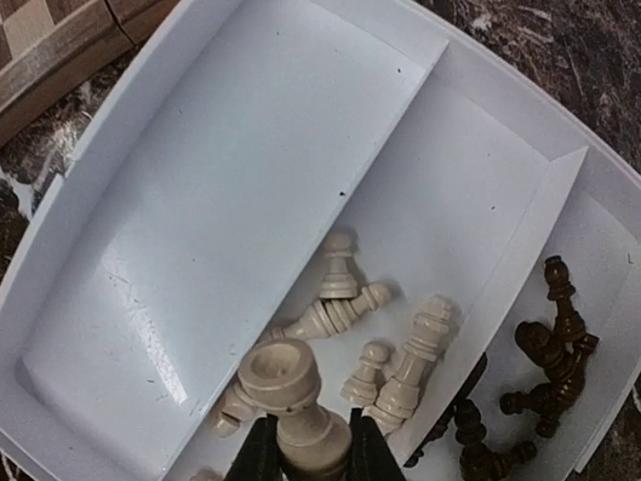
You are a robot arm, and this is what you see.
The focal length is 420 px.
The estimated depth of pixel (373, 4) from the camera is 16.3 cm.
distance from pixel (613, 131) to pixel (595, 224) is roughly 6.1 cm
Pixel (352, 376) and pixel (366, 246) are 5.9 cm apart.
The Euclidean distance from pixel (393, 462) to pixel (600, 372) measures 16.5 cm.
